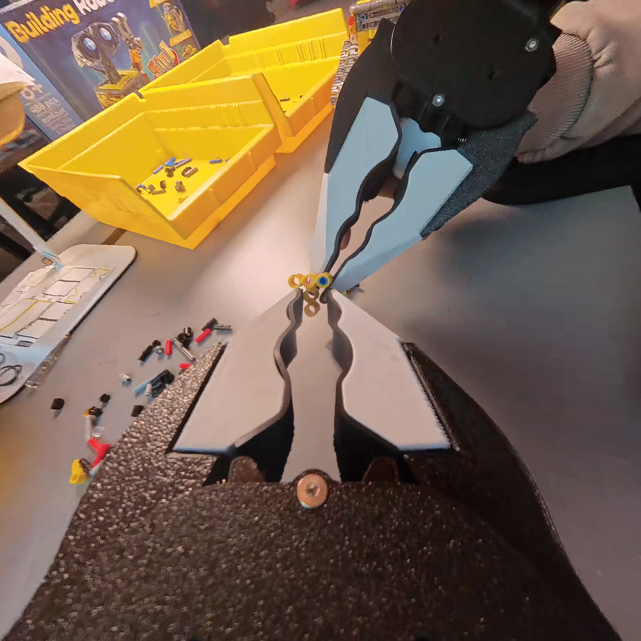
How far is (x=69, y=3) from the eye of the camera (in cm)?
38.8

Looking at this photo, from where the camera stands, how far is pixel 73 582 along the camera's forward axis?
0.044m

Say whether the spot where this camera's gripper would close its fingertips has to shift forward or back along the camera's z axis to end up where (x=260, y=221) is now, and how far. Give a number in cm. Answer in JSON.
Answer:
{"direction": "forward", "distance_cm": 18.2}

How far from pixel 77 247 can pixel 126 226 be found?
0.098 meters

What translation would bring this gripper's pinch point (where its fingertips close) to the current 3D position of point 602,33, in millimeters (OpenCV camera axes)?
(175, -163, 14)

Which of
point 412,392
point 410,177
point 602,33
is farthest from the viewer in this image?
point 602,33

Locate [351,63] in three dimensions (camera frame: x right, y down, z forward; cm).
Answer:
(4.4, -36.7, 38.4)

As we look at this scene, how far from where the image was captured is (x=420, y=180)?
0.137 metres

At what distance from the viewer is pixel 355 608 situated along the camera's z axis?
3.9cm

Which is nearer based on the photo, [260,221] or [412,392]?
[412,392]

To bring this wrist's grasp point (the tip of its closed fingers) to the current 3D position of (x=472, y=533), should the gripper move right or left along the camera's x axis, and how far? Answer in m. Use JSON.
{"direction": "right", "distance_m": 0.026}

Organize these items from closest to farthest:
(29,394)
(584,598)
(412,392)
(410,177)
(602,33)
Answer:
(584,598)
(412,392)
(410,177)
(602,33)
(29,394)

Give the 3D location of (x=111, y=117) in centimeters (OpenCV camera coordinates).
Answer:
(-33.7, -32.8, 43.4)

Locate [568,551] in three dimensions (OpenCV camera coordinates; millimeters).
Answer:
(114, 106, 123)

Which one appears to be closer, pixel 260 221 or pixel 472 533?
pixel 472 533

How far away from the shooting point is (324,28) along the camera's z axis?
1.393 ft

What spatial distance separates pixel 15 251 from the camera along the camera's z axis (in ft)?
4.816

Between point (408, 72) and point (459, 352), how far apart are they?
160 millimetres

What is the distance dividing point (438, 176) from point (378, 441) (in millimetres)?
132

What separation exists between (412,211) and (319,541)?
14.2cm

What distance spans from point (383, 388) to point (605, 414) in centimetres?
15.6

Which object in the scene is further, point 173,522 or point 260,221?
point 260,221

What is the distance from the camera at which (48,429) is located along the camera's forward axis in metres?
0.237

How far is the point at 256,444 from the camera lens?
0.216ft

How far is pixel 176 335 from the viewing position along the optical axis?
26.2cm

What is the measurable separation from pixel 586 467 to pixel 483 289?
0.121m

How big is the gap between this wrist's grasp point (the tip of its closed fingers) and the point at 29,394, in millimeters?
324
